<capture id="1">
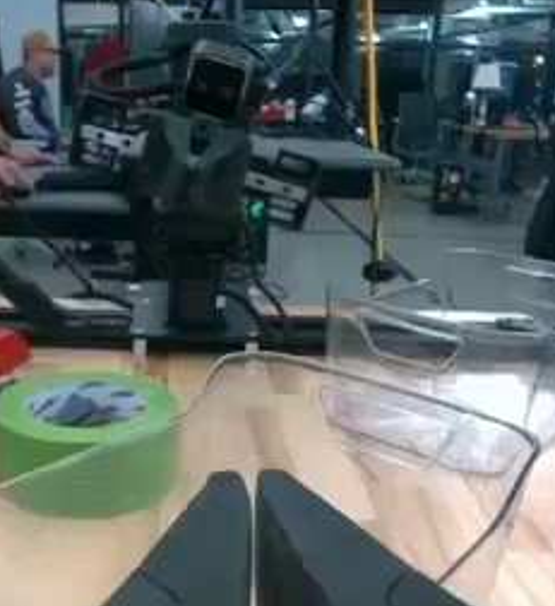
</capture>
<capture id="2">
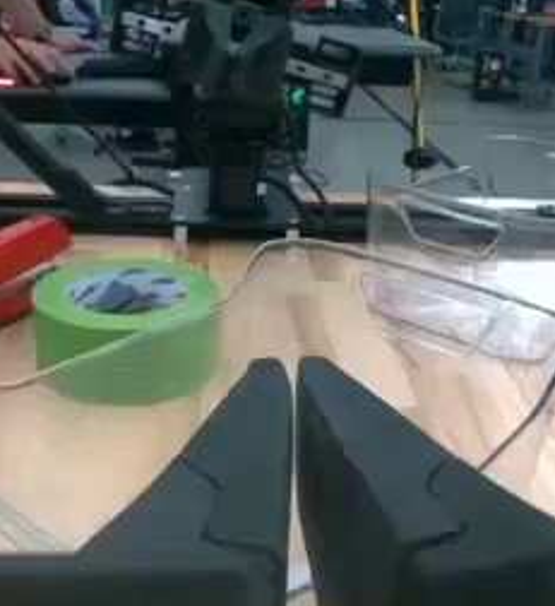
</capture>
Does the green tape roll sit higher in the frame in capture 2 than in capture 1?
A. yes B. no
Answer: A
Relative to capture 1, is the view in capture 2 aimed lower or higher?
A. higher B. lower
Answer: B
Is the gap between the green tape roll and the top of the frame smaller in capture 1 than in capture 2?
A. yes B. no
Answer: B
